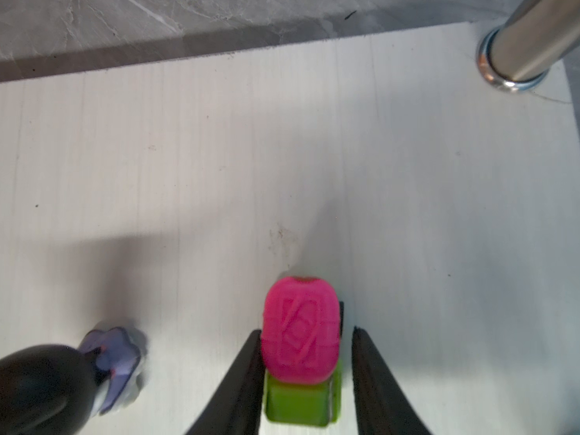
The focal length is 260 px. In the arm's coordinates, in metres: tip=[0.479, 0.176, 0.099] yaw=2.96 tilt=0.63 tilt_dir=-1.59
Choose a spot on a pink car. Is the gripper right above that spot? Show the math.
Pink car: pixel (298, 319)
Spot straight below the gripper: (305, 343)
Offset right in the image: about -0.001 m
Offset up in the image: about 0.012 m
Image right, in the arm's axes = (cos(yaw), sin(yaw)) = (cos(2.96), sin(2.96)) = (-0.984, 0.181)
Image up, in the arm's axes = (-sin(yaw), cos(yaw)) = (-0.181, -0.984)
Move = offset right * image right + offset up * image up = -0.001 * (-0.984, 0.181) + 0.012 * (-0.181, -0.984) = (-0.001, -0.012) m
Goal = tip + move = (0.479, 0.176) + (-0.001, -0.012) = (0.478, 0.164) m
Distance to move = sqrt((-0.001)^2 + (-0.012)^2) = 0.012 m
Lined up (within 0.02 m)? 0.012 < 0.02, so yes
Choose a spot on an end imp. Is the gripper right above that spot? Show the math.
End imp: pixel (43, 380)
Spot straight below the gripper: (305, 343)
Offset right in the image: about -0.076 m
Offset up in the image: about -0.005 m
Image right, in the arm's axes = (cos(yaw), sin(yaw)) = (cos(2.96), sin(2.96)) = (-0.984, 0.181)
Image up, in the arm's axes = (-sin(yaw), cos(yaw)) = (-0.181, -0.984)
Move = offset right * image right + offset up * image up = -0.076 * (-0.984, 0.181) + (-0.005) * (-0.181, -0.984) = (0.076, -0.009) m
Goal = tip + move = (0.479, 0.176) + (0.076, -0.009) = (0.555, 0.167) m
Distance to move = sqrt(0.076^2 + (-0.009)^2) = 0.077 m
Lined up (within 0.02 m)? 0.077 >= 0.02, so no
